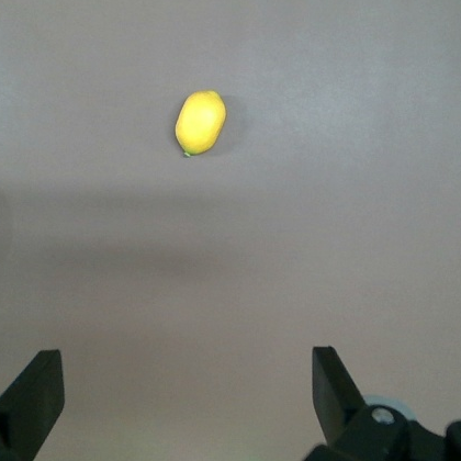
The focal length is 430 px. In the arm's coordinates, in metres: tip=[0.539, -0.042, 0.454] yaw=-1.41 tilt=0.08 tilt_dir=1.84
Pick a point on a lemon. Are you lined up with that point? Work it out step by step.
Lemon: at (203, 114)
Spot straight below the gripper: (230, 201)
Error right in the picture ≈ -0.030 m
Error up in the picture ≈ 0.118 m
Picture right, in the arm's axes = (cos(yaw), sin(yaw)) = (cos(-1.41), sin(-1.41)) = (0.160, -0.987)
Picture up, in the arm's axes = (-sin(yaw), cos(yaw)) = (0.987, 0.160)
Move = error right × picture right + error up × picture up = -0.030 × (0.160, -0.987) + 0.118 × (0.987, 0.160) = (0.112, 0.048) m
New position = tip + move = (0.539, -0.042) + (0.112, 0.048) = (0.651, 0.006) m
Distance to move = √(0.112² + 0.048²) = 0.122 m
Lined up (within 0.02 m)? 0.122 ≥ 0.02, so no
